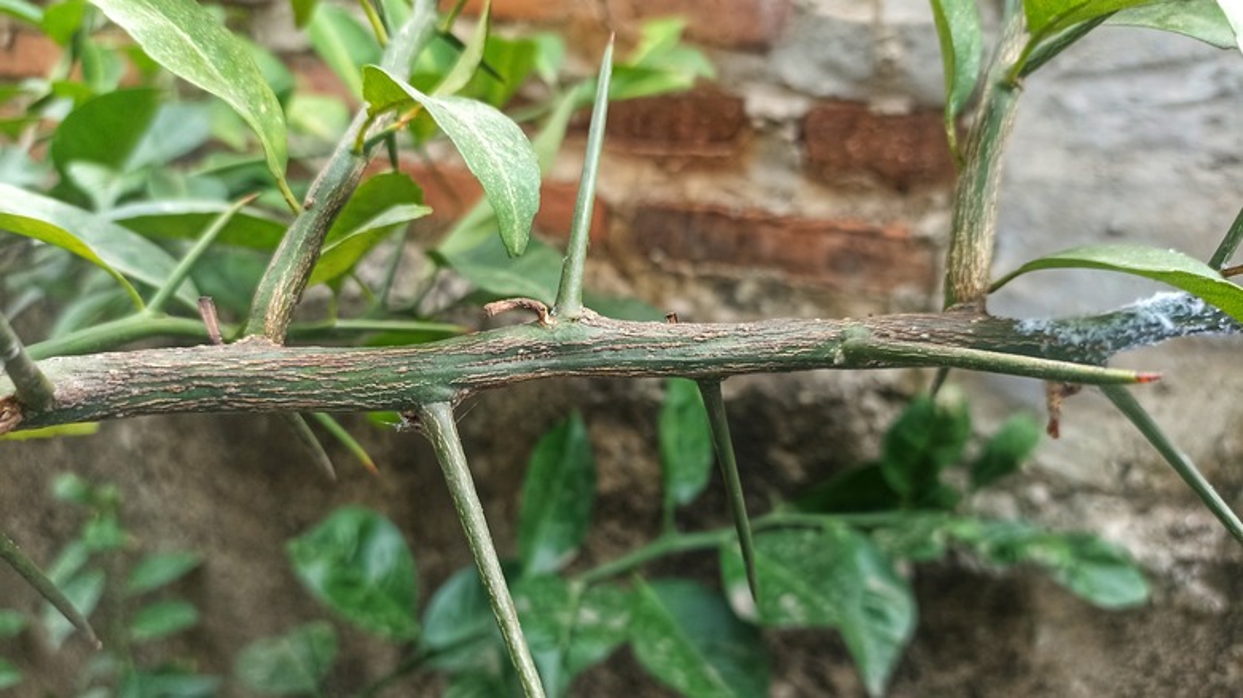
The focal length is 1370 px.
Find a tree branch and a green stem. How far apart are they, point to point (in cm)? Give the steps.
Tree branch: at (593, 351), depth ≈ 20.5 cm
Green stem: at (984, 177), depth ≈ 22.4 cm
Difference in the image plane ≈ 6.9 cm
Depth difference = 22.4 - 20.5 = 1.9 cm
Total distance = sqrt(difference in the image plane^2 + depth difference^2) = sqrt(6.9^2 + 1.9^2) = 7.2 cm
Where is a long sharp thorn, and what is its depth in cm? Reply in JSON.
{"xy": [730, 477], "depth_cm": 21.6}
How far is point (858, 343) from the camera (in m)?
0.202
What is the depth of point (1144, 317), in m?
0.210
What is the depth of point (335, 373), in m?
0.204
